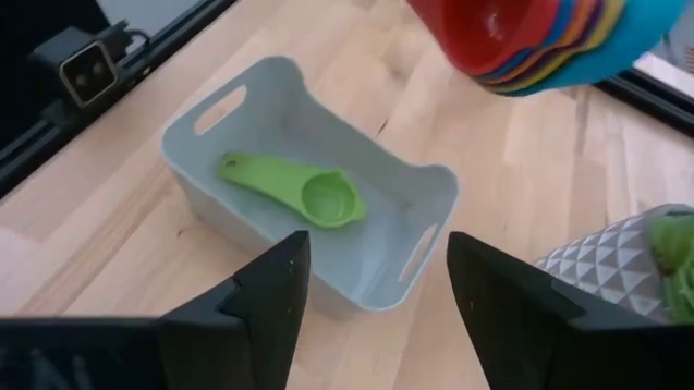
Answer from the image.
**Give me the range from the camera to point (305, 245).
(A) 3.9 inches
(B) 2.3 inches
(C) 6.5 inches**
(A) 3.9 inches

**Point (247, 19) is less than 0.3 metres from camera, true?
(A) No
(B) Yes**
(A) No

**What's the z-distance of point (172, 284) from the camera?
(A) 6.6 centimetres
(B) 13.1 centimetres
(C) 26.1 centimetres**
(C) 26.1 centimetres

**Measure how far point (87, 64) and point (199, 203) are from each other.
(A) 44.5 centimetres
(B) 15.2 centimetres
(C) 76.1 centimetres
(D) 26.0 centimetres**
(B) 15.2 centimetres

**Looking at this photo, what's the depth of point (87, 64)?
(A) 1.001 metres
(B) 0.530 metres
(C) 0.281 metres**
(C) 0.281 metres

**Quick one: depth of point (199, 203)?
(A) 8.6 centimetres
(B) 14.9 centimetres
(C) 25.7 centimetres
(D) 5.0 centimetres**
(C) 25.7 centimetres

